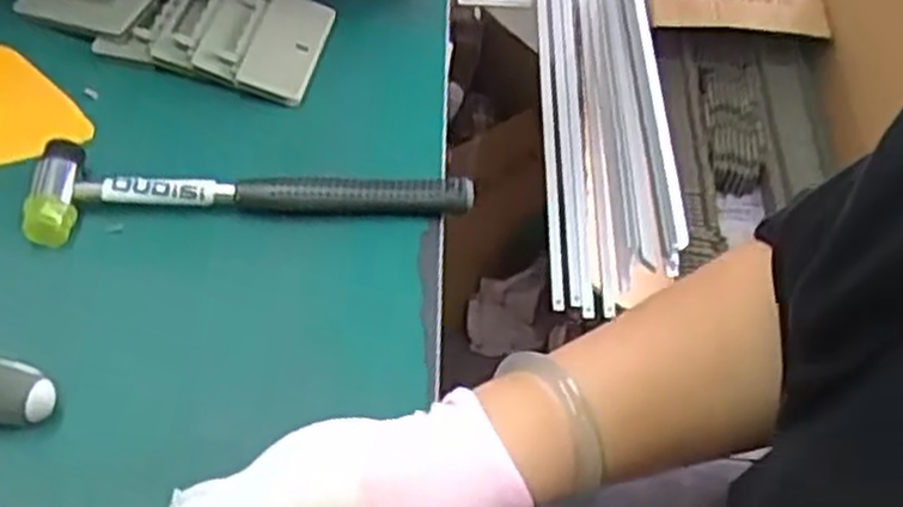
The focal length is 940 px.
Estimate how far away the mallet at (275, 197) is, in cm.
53.8
